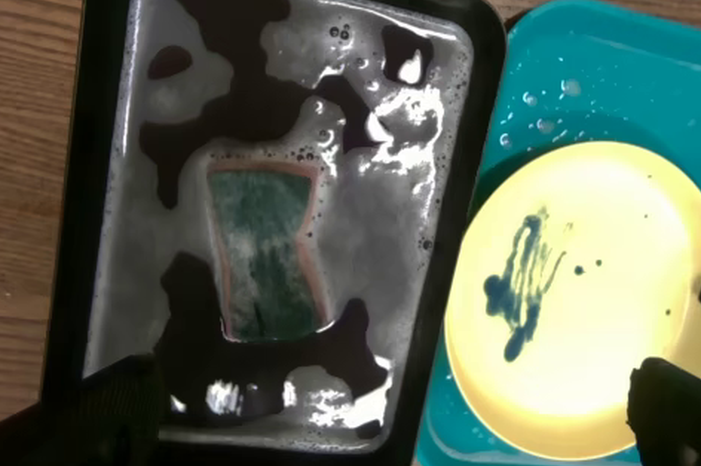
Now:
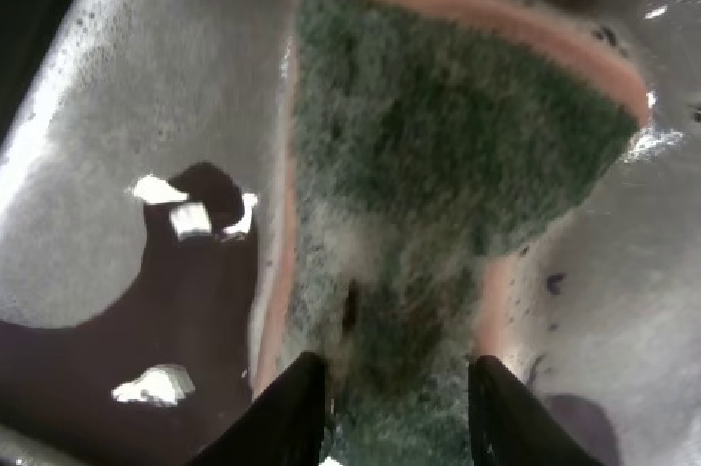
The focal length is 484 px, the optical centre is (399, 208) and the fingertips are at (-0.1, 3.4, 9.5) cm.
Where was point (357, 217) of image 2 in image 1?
[243, 234]
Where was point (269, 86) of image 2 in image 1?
[196, 214]
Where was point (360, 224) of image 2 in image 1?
[245, 236]
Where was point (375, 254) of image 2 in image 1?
[252, 245]
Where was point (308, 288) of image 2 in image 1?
[234, 267]
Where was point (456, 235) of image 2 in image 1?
[275, 230]
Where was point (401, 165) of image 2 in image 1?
[250, 211]
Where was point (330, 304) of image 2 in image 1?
[244, 269]
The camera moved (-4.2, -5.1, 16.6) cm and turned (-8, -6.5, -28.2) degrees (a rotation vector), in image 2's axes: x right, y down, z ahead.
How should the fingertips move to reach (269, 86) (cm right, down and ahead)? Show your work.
In image 1: (196, 214)
Lens distortion: too large to triangulate
Depth ≈ 9.2 cm
Right of the camera = (x − centre x) × depth / focal length = (269 − 399) × 9.2 / 484 = -2.5 cm
Down from the camera = (y − centre y) × depth / focal length = (86 − 208) × 9.2 / 484 = -2.3 cm
From the fingertips = (right, down, depth) − fingertips = (-2.5, -2.3, 9.2) − (-0.1, 3.4, 9.5) = (-2.4, -5.7, -0.3) cm
Would the fingertips close on that exact spot? no
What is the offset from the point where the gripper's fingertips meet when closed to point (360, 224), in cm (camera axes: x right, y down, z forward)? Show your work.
In image 1: (245, 236)
Lens distortion: small
Without the rotation = (245, 236) rotated by (8, 6.5, 28.2) degrees = (321, 109)
Shift in y = 109 − 224 = -115 px
Pixels from centre = 109 − 208 = -99 px
Depth = (focal length × move down − pixels from centre × move ahead) / shift = (484 × (-5.1) − (-99) × 16.6) / (-115) = (-2468.4 − (-1643.4)) / (-115) = -825 / (-115) = 7.2 cm
Right of the camera = (x − centre x) × depth / focal length = (360 − 399) × 7.2 / 484 = -0.6 cm
Down from the camera = (y − centre y) × depth / focal length = (224 − 208) × 7.2 / 484 = 0.2 cm
From the fingertips = (right, down, depth) − fingertips = (-0.6, 0.2, 7.2) − (-0.1, 3.4, 9.5) = (-0.5, -3.2, -2.3) cm
Would the fingertips close on that exact spot? no
